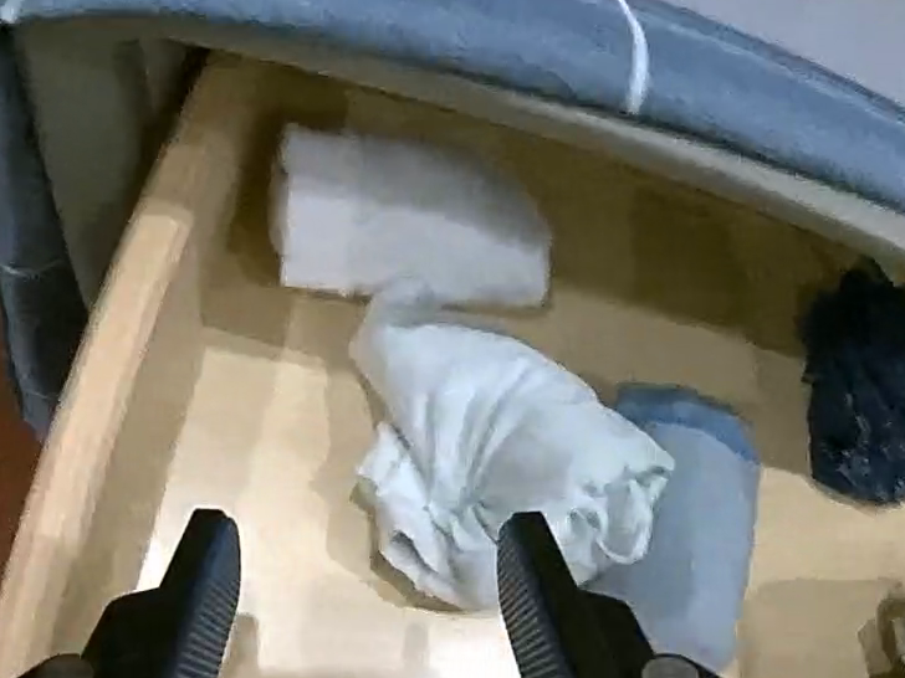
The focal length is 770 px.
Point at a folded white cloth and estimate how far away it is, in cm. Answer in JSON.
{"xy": [404, 225], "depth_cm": 24.8}
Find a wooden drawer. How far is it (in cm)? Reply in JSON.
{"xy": [81, 410], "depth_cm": 16.7}
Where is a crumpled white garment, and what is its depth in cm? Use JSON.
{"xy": [489, 437], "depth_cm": 20.0}
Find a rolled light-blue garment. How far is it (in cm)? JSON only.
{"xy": [690, 534], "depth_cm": 19.5}
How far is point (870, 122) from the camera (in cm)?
15.9
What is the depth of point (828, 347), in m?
0.28
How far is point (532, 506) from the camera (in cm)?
18.8
